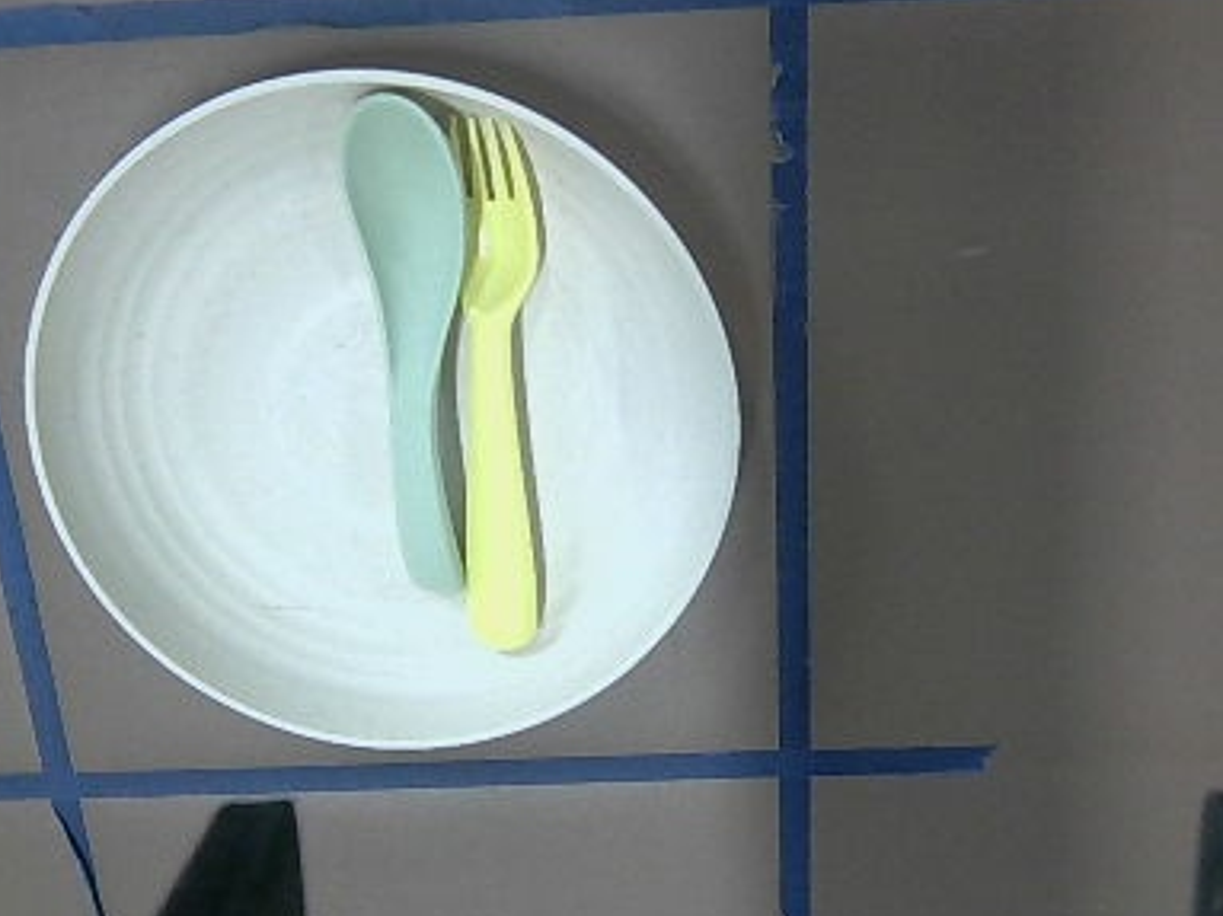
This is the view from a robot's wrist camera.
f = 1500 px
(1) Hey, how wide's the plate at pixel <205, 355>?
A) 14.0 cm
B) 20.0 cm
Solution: B
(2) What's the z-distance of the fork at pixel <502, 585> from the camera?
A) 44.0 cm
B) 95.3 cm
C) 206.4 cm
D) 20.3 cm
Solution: A
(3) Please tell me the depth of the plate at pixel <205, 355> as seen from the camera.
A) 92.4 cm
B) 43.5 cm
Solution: B
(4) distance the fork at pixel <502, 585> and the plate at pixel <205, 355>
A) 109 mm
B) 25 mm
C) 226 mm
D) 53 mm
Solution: A
